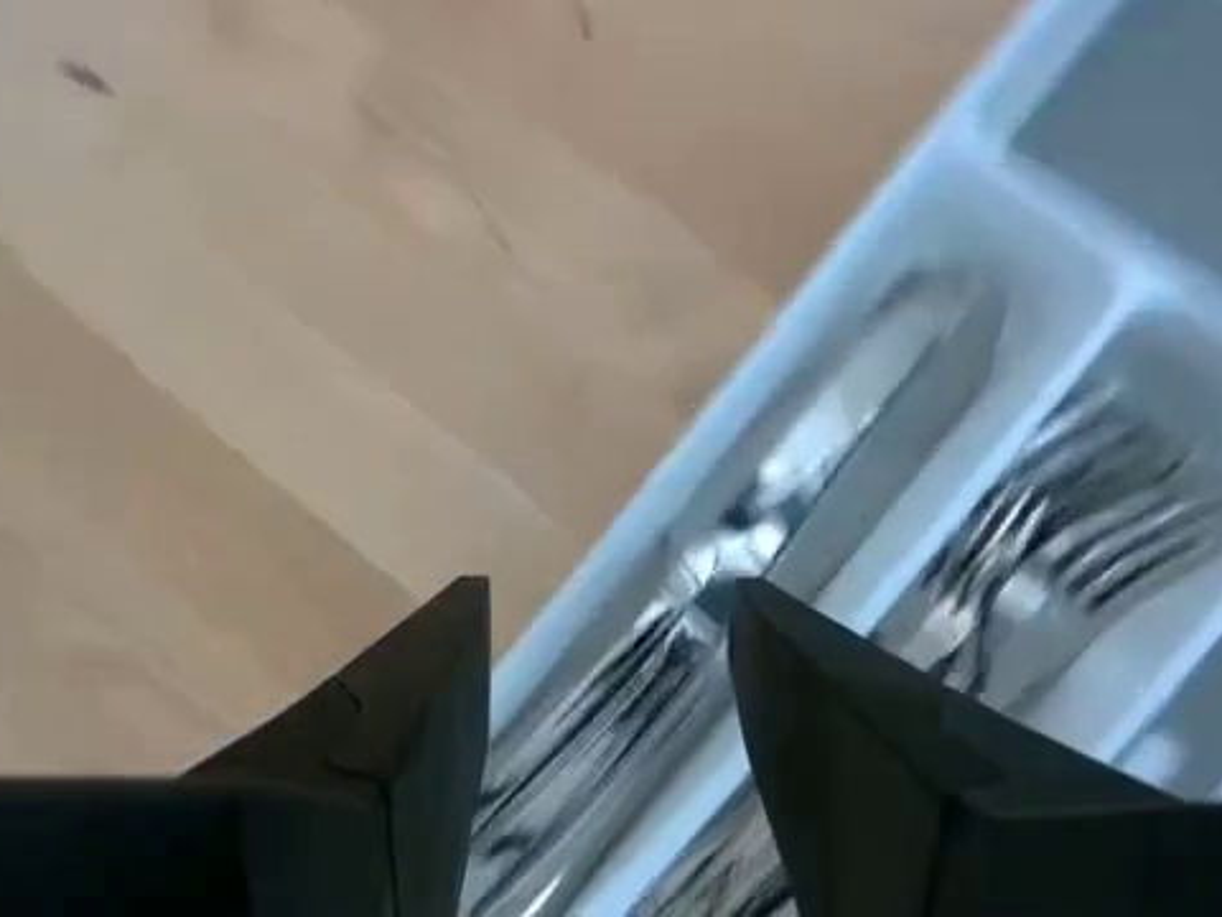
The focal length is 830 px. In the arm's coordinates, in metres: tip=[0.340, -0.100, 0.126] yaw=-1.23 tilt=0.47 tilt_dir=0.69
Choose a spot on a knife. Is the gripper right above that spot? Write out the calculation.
Knife: pixel (849, 452)
Where the gripper would land: (647, 568)
Gap right in the picture ≈ 0.053 m
Gap up in the picture ≈ 0.030 m
Picture right, in the arm's axes = (cos(yaw), sin(yaw)) = (cos(-1.23), sin(-1.23)) = (0.334, -0.942)
Picture up, in the arm's axes = (-sin(yaw), cos(yaw)) = (0.942, 0.334)
Move = gap right × picture right + gap up × picture up = 0.053 × (0.334, -0.942) + 0.030 × (0.942, 0.334) = (0.046, -0.040) m
Target = tip + move = (0.340, -0.100) + (0.046, -0.040) = (0.386, -0.140) m
Distance to move = √(0.046² + (-0.040)²) = 0.061 m
Lined up (within 0.02 m)? 0.061 ≥ 0.02, so no
